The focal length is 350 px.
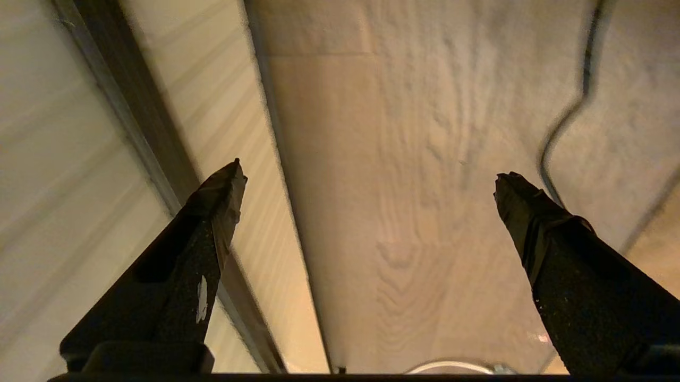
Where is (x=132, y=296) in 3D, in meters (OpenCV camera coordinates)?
(-0.043, 0.022, 0.072)

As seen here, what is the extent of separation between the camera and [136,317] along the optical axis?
2.63 inches

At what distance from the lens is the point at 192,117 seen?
190mm

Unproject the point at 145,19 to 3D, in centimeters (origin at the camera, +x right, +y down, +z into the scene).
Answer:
(-8.5, -7.5, 15.0)

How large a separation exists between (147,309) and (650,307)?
100 mm

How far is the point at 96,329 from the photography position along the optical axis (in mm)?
65

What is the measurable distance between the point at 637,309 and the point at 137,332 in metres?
0.10

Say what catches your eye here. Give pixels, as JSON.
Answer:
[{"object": "dark strip", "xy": [143, 138]}, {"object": "thin dark cable", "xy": [563, 122]}]

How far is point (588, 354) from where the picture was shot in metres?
0.08

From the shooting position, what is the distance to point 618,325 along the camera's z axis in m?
0.07

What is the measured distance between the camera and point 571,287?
0.272 ft

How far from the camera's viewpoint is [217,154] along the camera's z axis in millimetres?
219

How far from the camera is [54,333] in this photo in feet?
0.43
